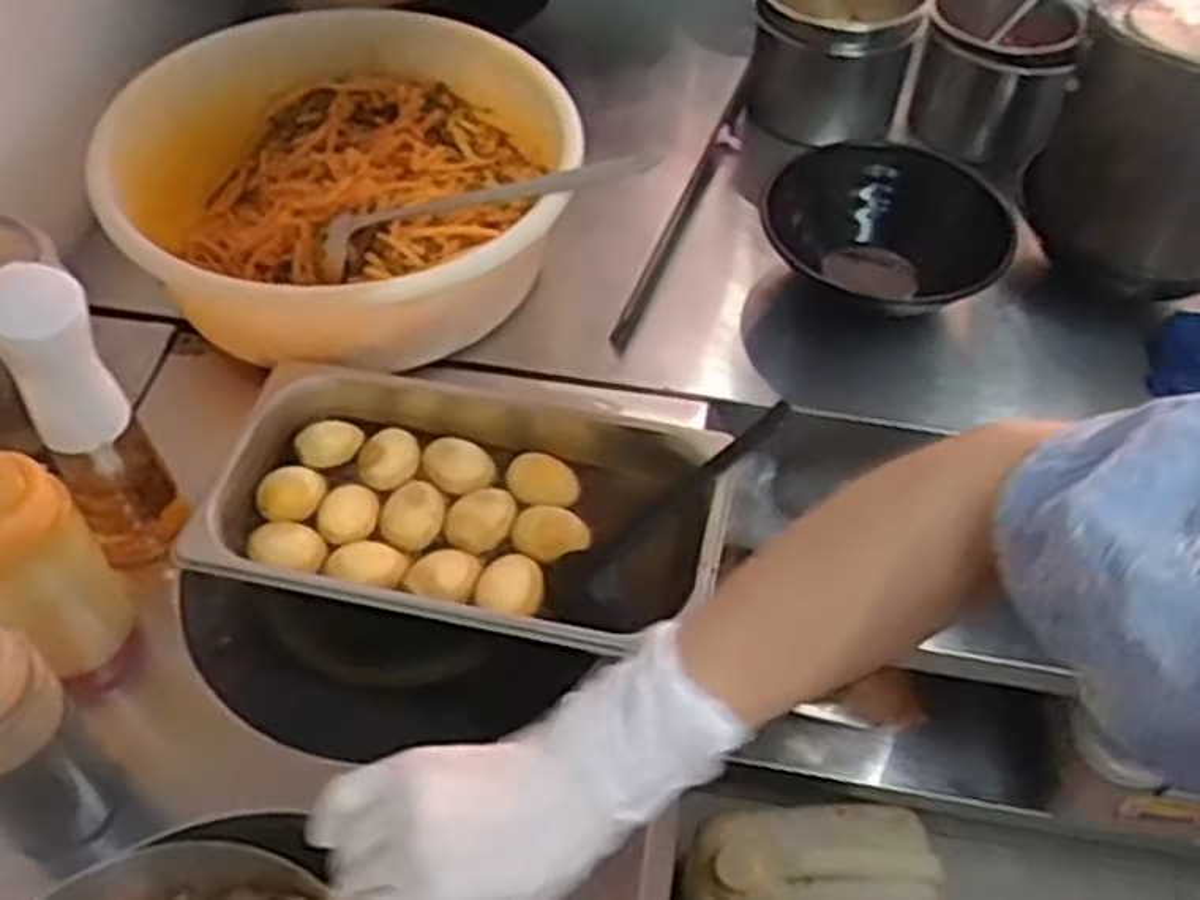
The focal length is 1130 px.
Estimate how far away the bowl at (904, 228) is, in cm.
89.9
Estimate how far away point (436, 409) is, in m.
0.707
